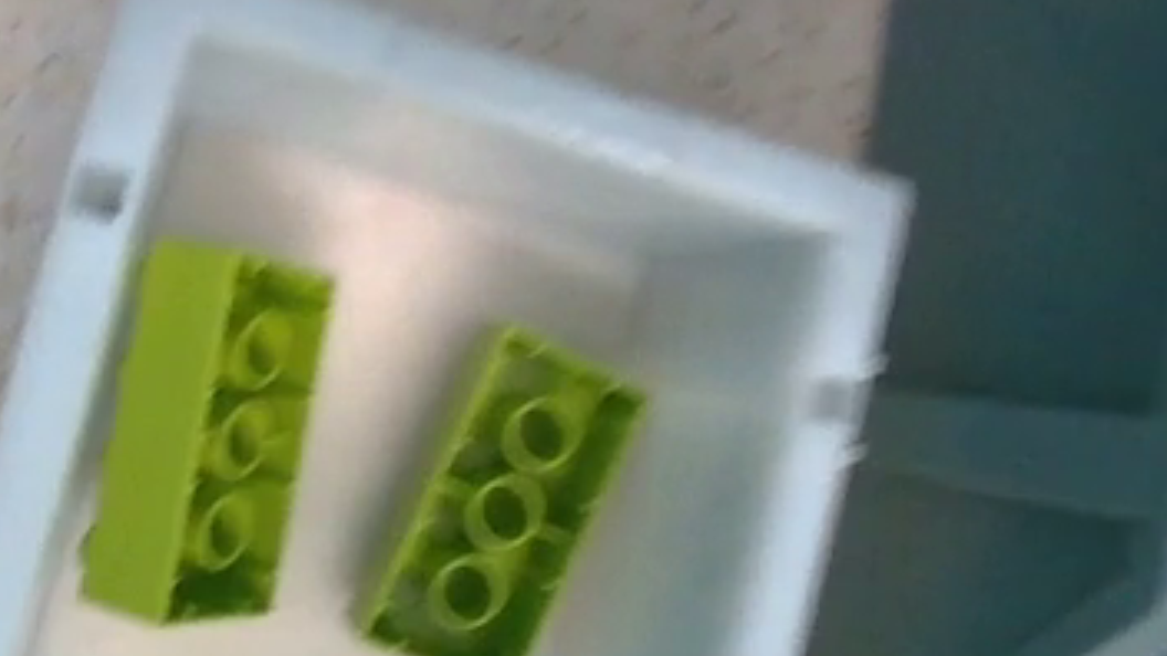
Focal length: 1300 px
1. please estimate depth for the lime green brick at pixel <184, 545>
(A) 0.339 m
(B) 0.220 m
B
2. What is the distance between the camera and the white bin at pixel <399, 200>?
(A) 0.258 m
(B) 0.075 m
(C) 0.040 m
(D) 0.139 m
A
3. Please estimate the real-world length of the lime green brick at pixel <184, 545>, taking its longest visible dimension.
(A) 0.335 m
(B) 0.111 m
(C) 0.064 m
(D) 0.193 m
C
